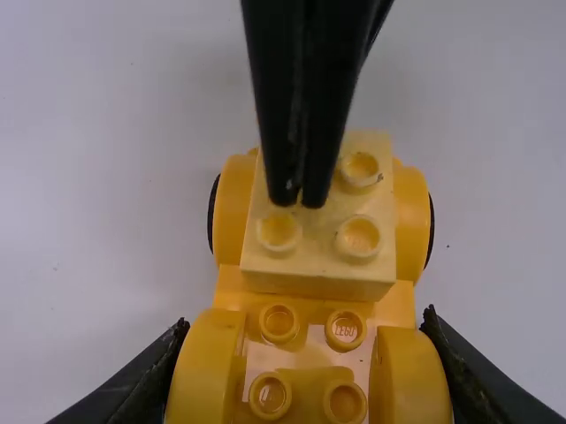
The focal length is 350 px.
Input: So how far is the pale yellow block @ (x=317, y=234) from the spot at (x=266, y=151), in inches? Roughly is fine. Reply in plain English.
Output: Taking depth into account, the pale yellow block @ (x=317, y=234) and the spot at (x=266, y=151) are 1 in apart.
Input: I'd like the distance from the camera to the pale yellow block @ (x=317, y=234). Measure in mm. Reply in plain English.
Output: From the viewpoint of this photo, the pale yellow block @ (x=317, y=234) is 74 mm away.
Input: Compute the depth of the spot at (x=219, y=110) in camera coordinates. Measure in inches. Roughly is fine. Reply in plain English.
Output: Seen from the camera, the spot at (x=219, y=110) lies at a depth of 6 in.
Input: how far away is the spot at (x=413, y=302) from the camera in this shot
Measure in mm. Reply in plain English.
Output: The spot at (x=413, y=302) sits 88 mm from the camera.
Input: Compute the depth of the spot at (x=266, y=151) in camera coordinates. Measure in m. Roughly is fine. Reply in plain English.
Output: Relative to the camera, the spot at (x=266, y=151) sits at a depth of 0.06 m.
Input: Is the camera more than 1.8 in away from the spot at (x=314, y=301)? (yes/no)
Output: yes
